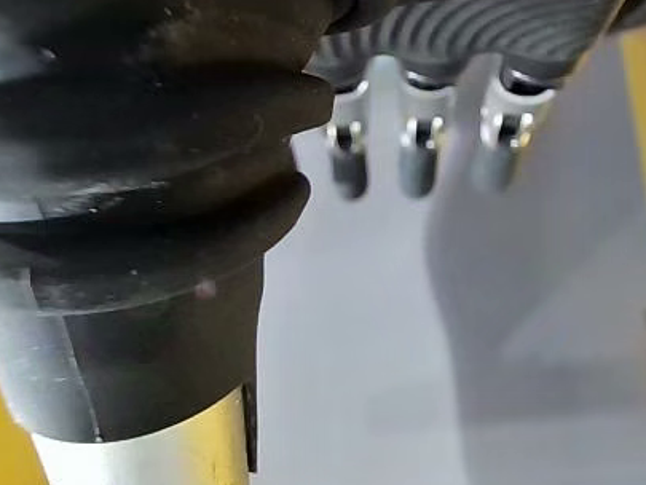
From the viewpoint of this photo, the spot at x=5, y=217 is 5.8 centimeters away.
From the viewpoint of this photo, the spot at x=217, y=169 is 6.1 centimeters away.
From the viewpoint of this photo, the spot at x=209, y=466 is 8.7 centimeters away.
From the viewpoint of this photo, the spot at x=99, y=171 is 5.1 centimeters away.
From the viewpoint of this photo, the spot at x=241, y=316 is 7.8 centimeters away.
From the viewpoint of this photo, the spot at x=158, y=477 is 8.3 centimeters away.
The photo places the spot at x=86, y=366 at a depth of 7.0 centimeters.
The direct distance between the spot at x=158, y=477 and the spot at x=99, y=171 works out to 5.7 centimeters.
